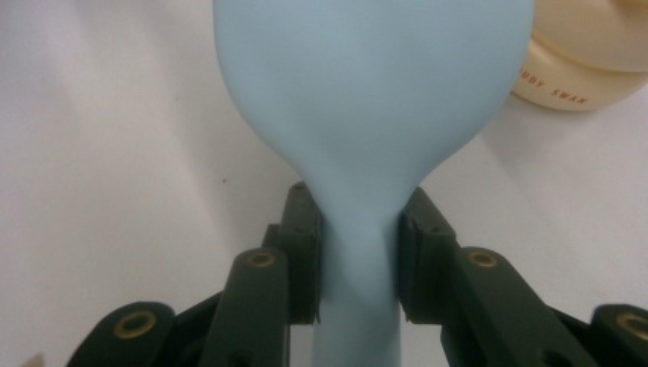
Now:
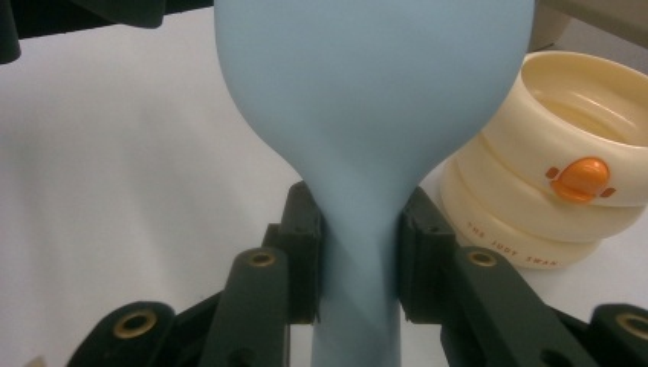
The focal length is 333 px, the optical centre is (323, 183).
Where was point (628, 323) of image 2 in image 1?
on the gripper
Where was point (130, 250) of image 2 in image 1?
[92, 39]
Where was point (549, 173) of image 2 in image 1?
out of view
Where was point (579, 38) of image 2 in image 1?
out of view
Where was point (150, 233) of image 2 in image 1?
[114, 23]
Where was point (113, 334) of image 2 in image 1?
on the gripper
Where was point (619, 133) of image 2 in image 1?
out of view
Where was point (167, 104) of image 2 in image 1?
out of view
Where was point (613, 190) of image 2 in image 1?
out of view
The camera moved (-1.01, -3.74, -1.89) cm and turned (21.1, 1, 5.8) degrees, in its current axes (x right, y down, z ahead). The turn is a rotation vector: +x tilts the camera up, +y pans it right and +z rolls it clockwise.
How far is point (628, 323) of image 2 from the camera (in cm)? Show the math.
Match in image 1: it moves with the camera, so can't triangulate
Depth by eye ≈ 5.6 cm
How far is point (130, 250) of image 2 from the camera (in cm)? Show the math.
Match in image 1: (92, 39)
Lens distortion: small
With the camera's turn undone = (92, 39) rotated by (-21.1, -1, -5.8) degrees = (94, 191)
Shift in y = 191 − 250 = -59 px
Pixels from centre = 191 − 183 = 8 px
Depth = (focal length × move down − pixels from centre × move ahead) ÷ shift = (333 × (-3.74) − 8 × (-1.89)) ÷ (-59) = (-1245.42 − (-15.12)) ÷ (-59) = -1230.3 ÷ (-59) = 20.9 cm
